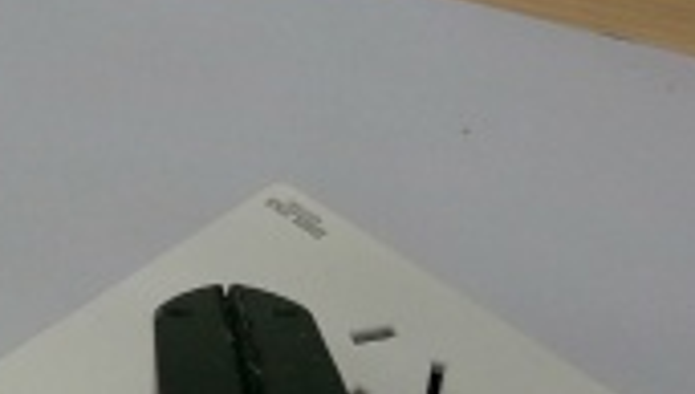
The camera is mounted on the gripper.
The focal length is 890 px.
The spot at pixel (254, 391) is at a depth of 9 centimeters.
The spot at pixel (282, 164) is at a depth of 23 centimeters.
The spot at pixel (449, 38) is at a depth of 28 centimeters.
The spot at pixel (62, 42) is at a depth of 27 centimeters.
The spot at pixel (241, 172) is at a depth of 23 centimeters.
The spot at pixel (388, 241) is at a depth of 21 centimeters.
